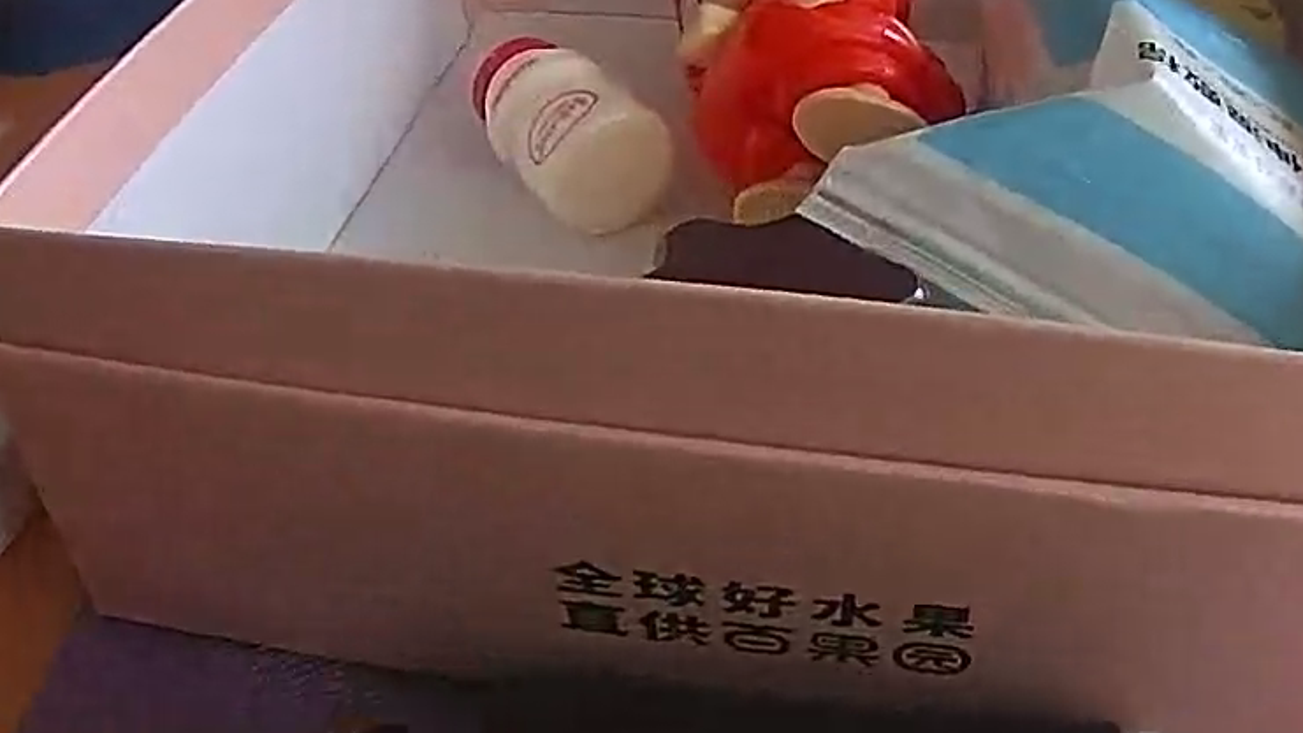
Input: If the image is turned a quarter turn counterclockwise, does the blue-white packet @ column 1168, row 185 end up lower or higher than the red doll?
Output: Higher.
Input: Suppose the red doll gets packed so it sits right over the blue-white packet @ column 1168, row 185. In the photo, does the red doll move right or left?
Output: Right.
